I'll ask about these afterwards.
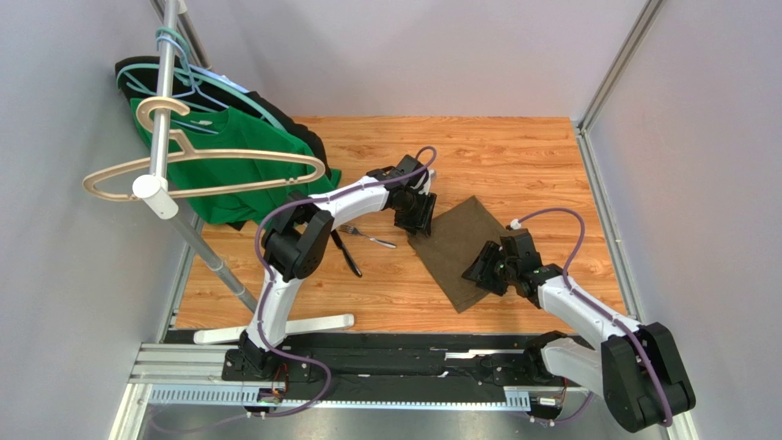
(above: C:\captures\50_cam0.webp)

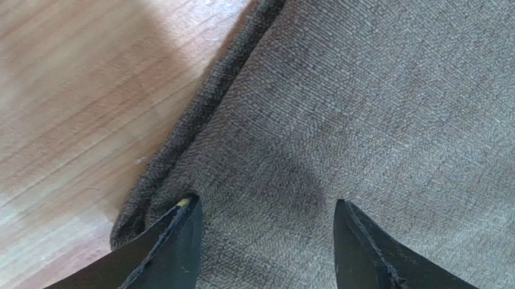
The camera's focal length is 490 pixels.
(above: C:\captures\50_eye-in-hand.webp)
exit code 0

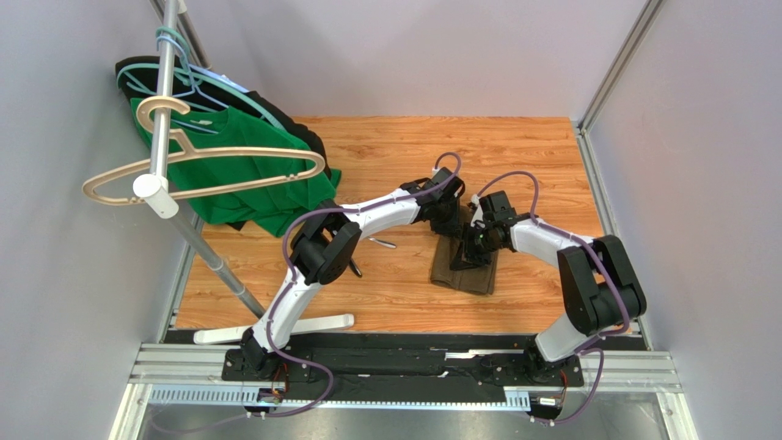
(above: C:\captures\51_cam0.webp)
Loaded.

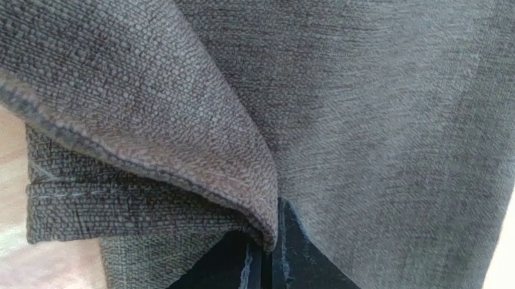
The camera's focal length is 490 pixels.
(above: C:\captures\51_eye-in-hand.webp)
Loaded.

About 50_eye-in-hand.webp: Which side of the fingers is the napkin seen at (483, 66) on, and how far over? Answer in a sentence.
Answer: I need to move sideways to line up with the napkin seen at (483, 66), and the move is 7.6 centimetres to the right.
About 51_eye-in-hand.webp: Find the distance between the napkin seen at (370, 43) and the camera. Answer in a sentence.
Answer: The distance from the camera to the napkin seen at (370, 43) comes out to 15.2 centimetres.
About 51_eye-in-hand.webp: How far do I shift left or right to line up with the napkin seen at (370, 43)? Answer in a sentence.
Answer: The lateral offset of the napkin seen at (370, 43) from the gripper fingertips is 3.1 centimetres to the right.
